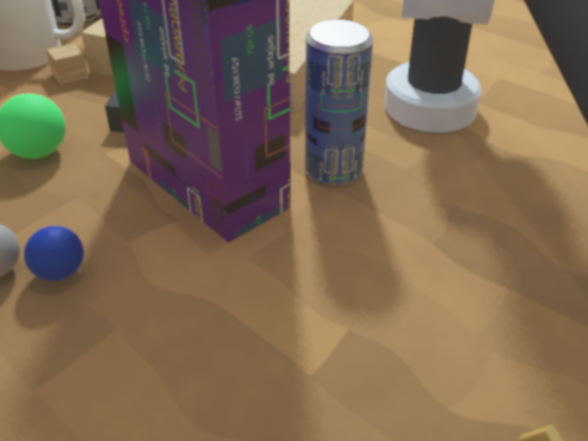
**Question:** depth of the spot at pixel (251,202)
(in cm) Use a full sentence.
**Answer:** The picture puts the spot at pixel (251,202) at a depth of 51.6 cm.

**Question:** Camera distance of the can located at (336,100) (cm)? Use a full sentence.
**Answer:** Looking through the camera, the can located at (336,100) is about 51.7 cm away.

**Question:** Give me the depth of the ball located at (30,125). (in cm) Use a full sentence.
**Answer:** The distance between the camera and the ball located at (30,125) comes out to 57.2 cm.

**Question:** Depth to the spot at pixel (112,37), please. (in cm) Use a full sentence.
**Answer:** The estimated depth of the spot at pixel (112,37) from the camera is 51.6 cm.

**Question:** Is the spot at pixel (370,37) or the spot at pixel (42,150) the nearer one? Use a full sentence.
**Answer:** Of the spot at pixel (370,37) and the spot at pixel (42,150), the shallower in depth is the spot at pixel (370,37).

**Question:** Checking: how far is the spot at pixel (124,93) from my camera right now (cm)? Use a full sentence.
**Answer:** The distance from the camera to the spot at pixel (124,93) is 54.6 cm.

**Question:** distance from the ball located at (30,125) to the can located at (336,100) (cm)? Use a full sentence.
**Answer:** Going straight from the ball located at (30,125) to the can located at (336,100) covers 26.3 cm.

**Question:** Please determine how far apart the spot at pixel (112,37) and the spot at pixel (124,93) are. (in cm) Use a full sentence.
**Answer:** The actual distance between the spot at pixel (112,37) and the spot at pixel (124,93) is close to 4.8 cm.

